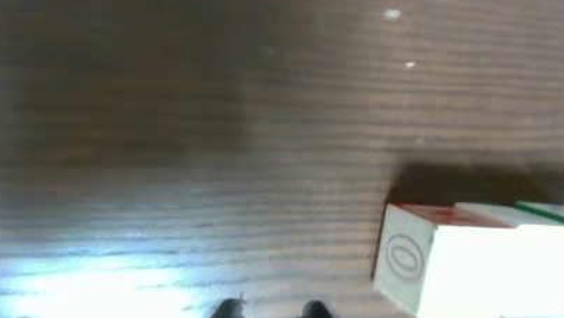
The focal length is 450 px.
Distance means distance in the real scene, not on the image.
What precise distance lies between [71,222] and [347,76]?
9.3 cm

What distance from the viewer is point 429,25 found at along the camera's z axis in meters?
0.155

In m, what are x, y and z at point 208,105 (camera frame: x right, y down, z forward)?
(-0.021, -0.016, 0.131)

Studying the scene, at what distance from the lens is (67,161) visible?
0.120 meters

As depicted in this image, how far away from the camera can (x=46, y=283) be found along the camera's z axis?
0.123 meters

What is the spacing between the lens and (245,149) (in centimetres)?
13.8

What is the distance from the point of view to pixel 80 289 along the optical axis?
12.6 centimetres

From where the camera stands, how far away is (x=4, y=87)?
11.2 centimetres

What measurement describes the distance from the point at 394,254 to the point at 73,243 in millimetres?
100

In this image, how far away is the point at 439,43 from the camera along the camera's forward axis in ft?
0.515

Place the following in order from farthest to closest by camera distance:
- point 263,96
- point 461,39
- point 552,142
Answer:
point 552,142
point 461,39
point 263,96

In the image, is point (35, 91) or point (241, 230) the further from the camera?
point (241, 230)

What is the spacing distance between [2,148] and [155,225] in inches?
1.76

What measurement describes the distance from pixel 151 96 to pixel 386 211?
3.45 inches

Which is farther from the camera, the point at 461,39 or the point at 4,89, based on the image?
the point at 461,39

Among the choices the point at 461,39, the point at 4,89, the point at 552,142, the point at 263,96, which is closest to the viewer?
the point at 4,89

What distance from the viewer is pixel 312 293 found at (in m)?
0.154

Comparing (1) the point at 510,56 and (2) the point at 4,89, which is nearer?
(2) the point at 4,89

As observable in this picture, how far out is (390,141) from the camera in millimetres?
156

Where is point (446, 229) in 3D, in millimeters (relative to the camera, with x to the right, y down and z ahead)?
(48, 21, 133)

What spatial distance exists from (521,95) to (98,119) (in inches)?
5.98

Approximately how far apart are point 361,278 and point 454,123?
0.213 ft

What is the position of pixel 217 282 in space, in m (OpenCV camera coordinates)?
(-0.020, 0.039, 0.141)
